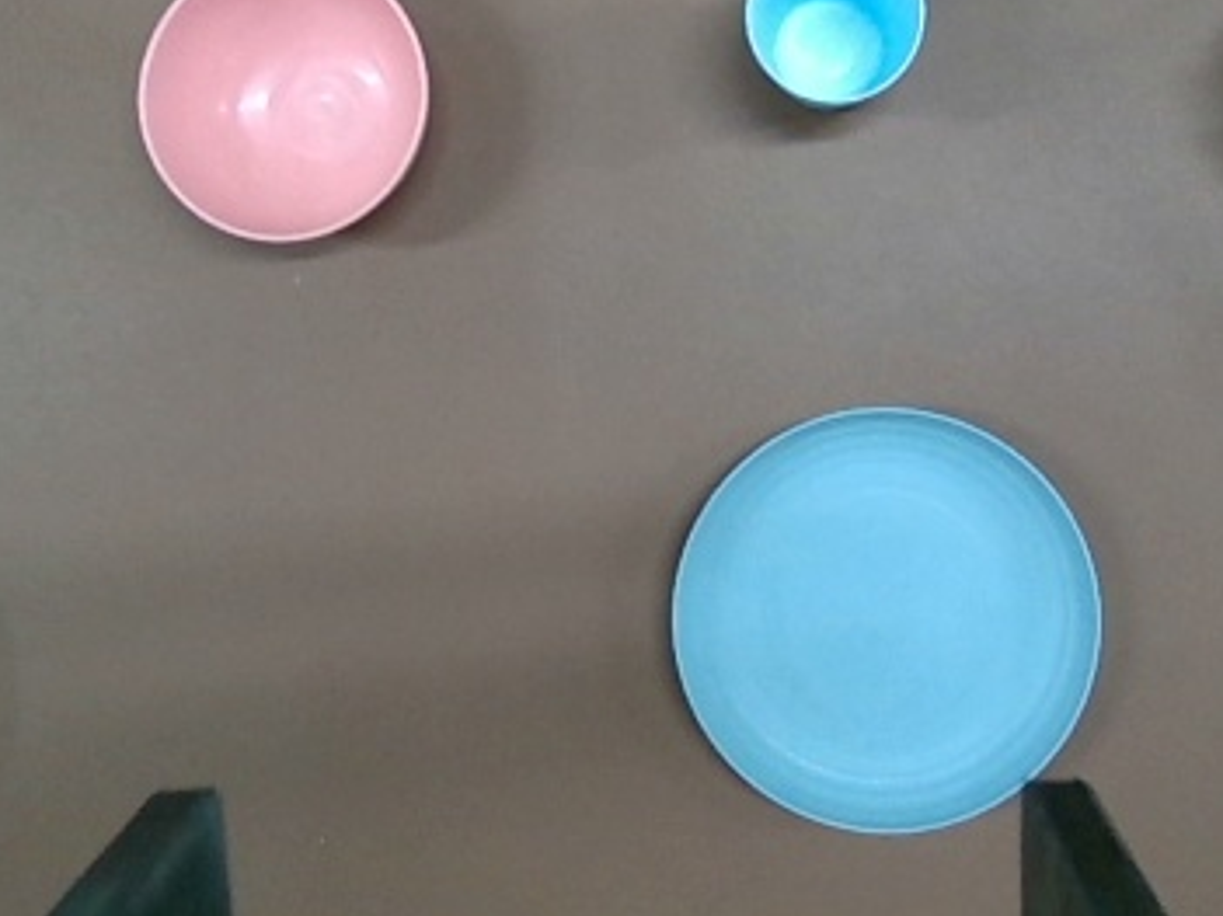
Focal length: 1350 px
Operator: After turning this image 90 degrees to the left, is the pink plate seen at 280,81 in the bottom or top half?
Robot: bottom
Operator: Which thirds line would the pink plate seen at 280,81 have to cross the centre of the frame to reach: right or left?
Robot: right
